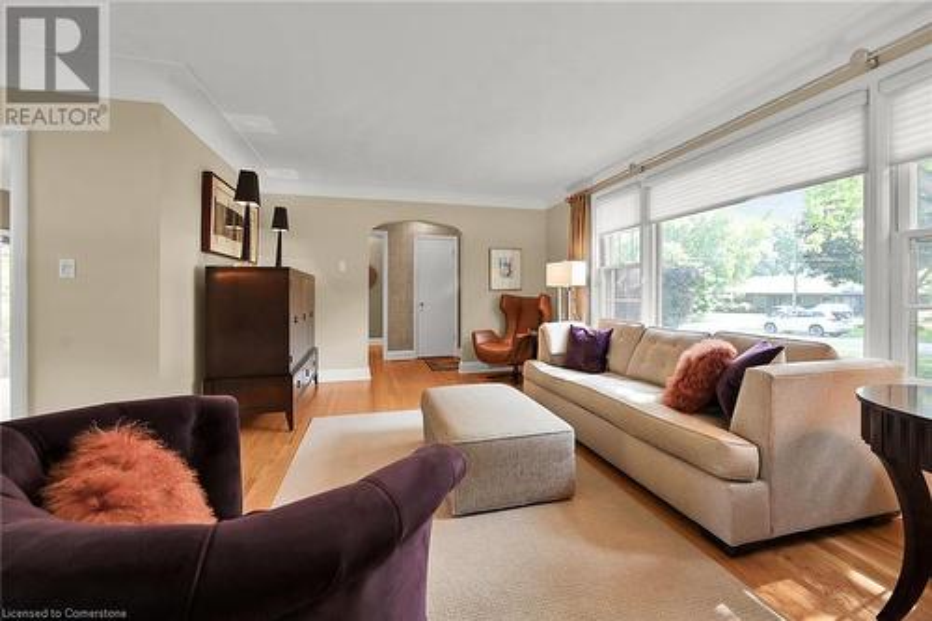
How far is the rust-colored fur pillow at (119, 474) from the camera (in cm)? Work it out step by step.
Edge pixels: (41, 496), (207, 496)
Actual size ≈ 32.0 cm
Size in pixels = 207 − 41 = 166 px
Focal length ≈ 410 px
Depth = focal length × actual size ÷ size in pixels = 410 × 32.0 ÷ 166 = 79.0 cm
